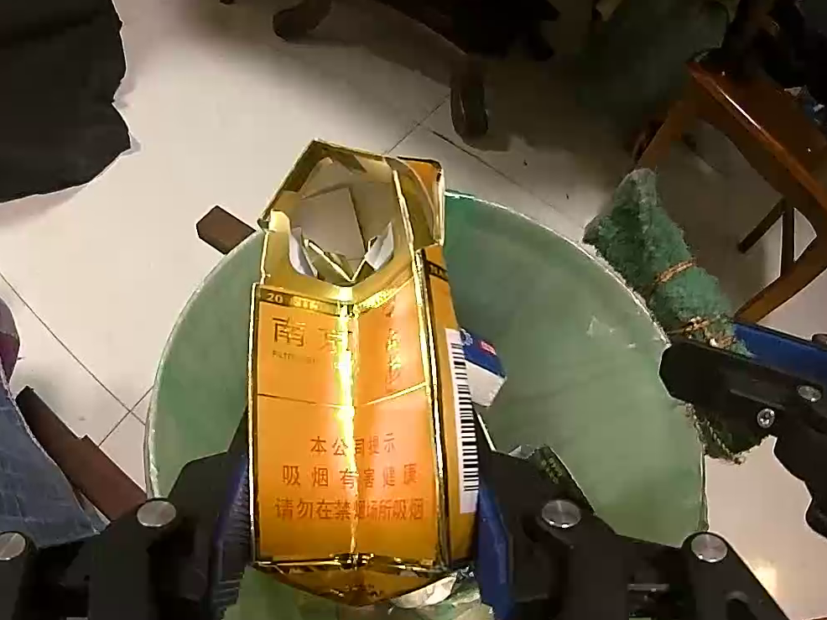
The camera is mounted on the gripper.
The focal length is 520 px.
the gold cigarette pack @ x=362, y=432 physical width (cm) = 4.3
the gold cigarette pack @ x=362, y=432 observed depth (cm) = 9.8
